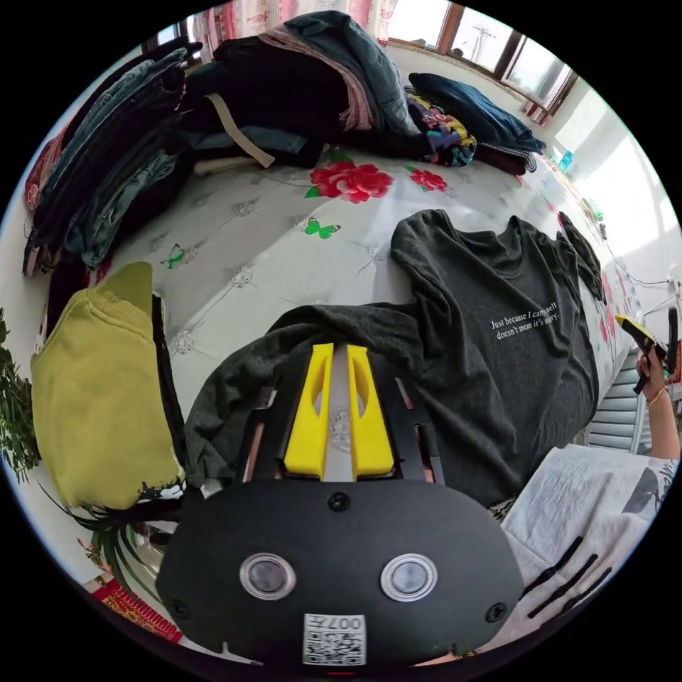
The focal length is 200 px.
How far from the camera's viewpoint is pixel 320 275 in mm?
256

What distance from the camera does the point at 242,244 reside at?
261 millimetres

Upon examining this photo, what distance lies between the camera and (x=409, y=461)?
2.40 inches

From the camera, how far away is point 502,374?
234 millimetres

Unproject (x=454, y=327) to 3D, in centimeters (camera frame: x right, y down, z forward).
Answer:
(14.7, -2.5, 24.2)

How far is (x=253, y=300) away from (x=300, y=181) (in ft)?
0.827

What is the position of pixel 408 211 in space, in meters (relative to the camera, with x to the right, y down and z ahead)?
(0.111, -0.232, 0.287)

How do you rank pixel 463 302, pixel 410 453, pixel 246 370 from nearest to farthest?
pixel 410 453 < pixel 246 370 < pixel 463 302

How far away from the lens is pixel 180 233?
0.264 metres

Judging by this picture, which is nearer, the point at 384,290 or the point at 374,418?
the point at 374,418

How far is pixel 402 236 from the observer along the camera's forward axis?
25.6 centimetres

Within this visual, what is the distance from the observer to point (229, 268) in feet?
0.830

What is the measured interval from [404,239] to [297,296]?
171mm

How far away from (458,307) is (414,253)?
3.77 inches

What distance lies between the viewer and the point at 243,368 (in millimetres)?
210

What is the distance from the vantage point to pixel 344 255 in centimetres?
26.3

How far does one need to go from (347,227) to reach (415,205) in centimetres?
14.4

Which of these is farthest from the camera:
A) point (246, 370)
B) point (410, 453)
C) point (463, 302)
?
point (463, 302)

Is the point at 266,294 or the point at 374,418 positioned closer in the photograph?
the point at 374,418

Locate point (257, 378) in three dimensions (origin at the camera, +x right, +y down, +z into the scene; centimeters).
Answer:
(-9.7, 3.5, 21.1)

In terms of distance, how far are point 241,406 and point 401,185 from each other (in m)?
0.453

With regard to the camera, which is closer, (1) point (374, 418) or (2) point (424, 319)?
(1) point (374, 418)

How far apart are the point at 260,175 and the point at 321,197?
0.521 ft
